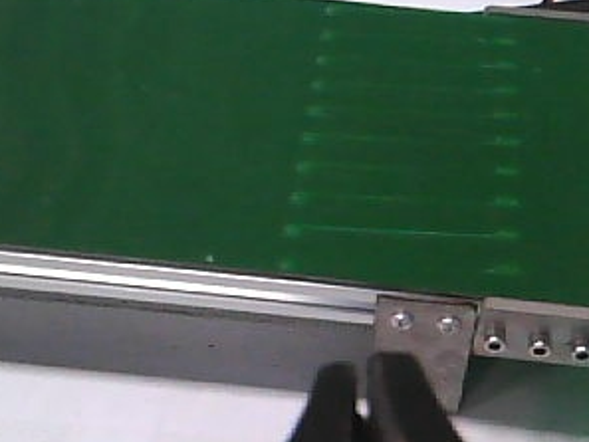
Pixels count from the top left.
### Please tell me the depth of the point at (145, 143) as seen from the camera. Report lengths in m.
0.348 m.

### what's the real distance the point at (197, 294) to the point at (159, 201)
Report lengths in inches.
1.4 in.

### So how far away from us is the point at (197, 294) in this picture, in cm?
32.1 cm.

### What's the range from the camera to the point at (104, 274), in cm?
32.3 cm.

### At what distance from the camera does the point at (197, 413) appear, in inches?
14.6 in.

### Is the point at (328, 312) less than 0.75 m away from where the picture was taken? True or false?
True.

